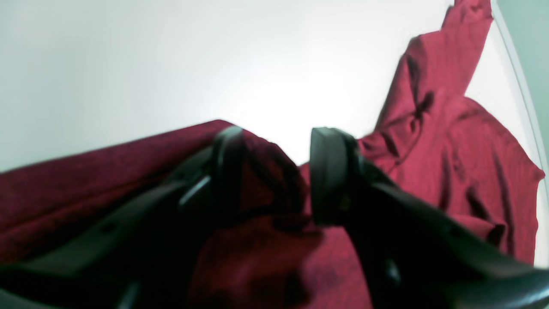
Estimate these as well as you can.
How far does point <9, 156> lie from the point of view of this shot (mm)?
Roughly 76mm
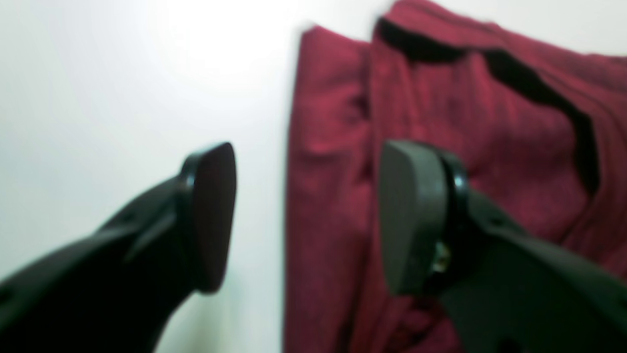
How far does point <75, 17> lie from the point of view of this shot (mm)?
Roughly 150mm
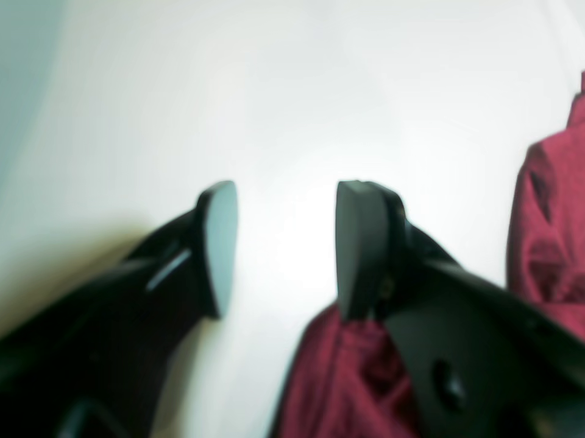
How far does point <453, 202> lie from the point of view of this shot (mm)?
Roughly 213mm
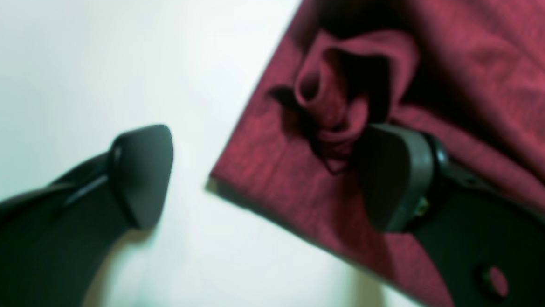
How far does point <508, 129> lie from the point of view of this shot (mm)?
Roughly 99mm
